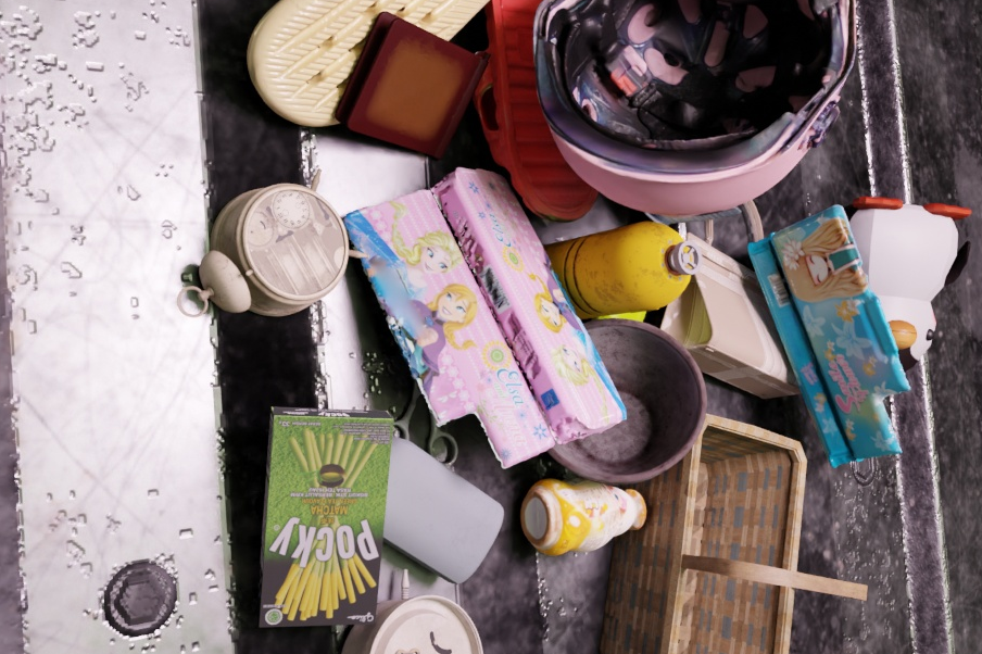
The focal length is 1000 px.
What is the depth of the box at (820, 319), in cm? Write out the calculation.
Edges: (793, 225), (882, 456)
Actual span ≈ 23.1 cm
Span in pixels = √((882 - 793)² + (456 - 225)²) = 248 px
Distance from the camera = focal length · actual span / span in pixels = 1000 · 23.1 / 248 = 93.1 cm
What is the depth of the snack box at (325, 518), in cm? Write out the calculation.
Edges: (332, 411), (318, 625)
Actual span ≈ 14.7 cm
Span in pixels = √((332 - 318)² + (625 - 411)²) = 214 px
Distance from the camera = focal length · actual span / span in pixels = 1000 · 14.7 / 214 = 68.7 cm
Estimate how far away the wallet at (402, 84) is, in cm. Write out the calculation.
Edges: (431, 33), (385, 142)
Actual span ≈ 9.0 cm
Span in pixels = √((431 - 385)² + (142 - 33)²) = 118 px
Distance from the camera = focal length · actual span / span in pixels = 1000 · 9.0 / 118 = 76.3 cm
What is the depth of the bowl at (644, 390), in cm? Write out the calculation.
Edges: (655, 327), (611, 485)
Actual span ≈ 13.8 cm
Span in pixels = √((655 - 611)² + (485 - 327)²) = 164 px
Distance from the camera = focal length · actual span / span in pixels = 1000 · 13.8 / 164 = 84.1 cm
